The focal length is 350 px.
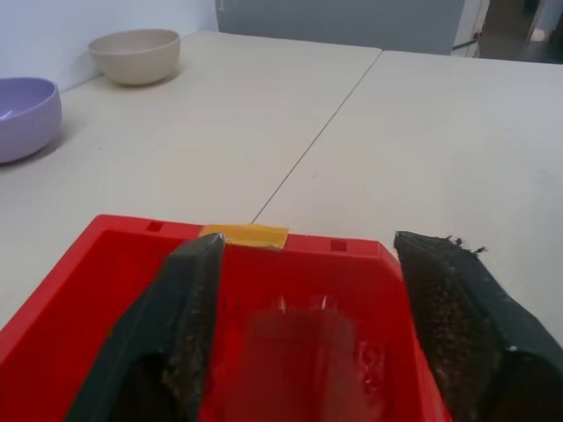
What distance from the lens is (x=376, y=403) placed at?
173mm

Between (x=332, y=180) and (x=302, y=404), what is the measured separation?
0.669 ft

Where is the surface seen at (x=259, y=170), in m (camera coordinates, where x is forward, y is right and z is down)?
(0.345, -0.021, -0.041)

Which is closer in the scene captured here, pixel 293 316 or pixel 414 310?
pixel 414 310

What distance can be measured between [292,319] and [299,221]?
0.109 metres

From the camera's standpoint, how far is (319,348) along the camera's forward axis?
195mm

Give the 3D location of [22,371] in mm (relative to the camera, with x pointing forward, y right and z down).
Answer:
(135, -102, 63)

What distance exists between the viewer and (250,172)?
344 mm

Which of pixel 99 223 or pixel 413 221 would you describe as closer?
pixel 99 223

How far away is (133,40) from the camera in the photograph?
57.1 cm

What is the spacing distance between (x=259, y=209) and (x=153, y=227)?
13.3 cm

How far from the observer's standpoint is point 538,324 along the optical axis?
0.197 feet

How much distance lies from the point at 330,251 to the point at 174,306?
0.326 feet

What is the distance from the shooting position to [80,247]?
0.539ft

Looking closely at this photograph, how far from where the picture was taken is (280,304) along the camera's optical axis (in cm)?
18.5

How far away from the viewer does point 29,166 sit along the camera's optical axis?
36.8 centimetres

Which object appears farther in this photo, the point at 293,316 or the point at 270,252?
the point at 293,316
